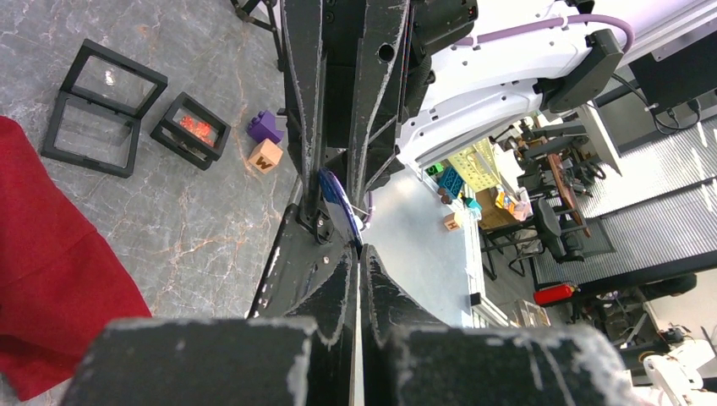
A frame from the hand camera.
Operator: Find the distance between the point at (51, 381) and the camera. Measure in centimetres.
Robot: It's 25.4cm away.
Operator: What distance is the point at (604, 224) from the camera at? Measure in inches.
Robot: Roughly 162.2in from the viewpoint.
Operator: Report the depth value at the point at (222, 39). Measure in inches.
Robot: Estimated at 21.7in.
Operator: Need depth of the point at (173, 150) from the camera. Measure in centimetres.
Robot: The depth is 41.0cm.
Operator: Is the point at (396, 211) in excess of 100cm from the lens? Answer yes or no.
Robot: No
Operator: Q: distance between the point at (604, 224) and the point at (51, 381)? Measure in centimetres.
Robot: Just about 486.1cm.
